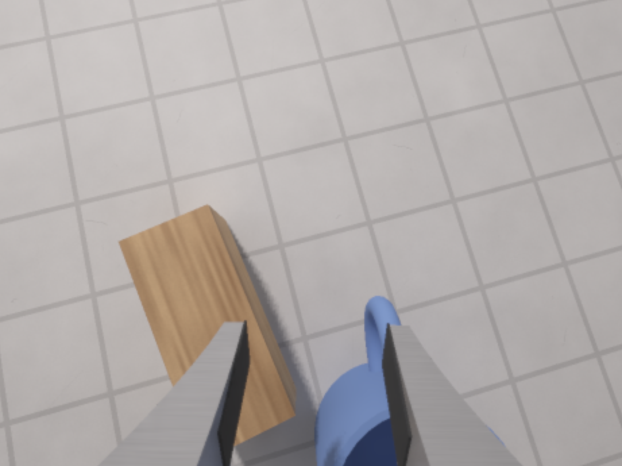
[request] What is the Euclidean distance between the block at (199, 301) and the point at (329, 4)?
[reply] 0.198 meters.
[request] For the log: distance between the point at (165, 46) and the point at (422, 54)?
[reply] 0.159 meters.
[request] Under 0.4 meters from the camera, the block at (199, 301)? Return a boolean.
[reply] True
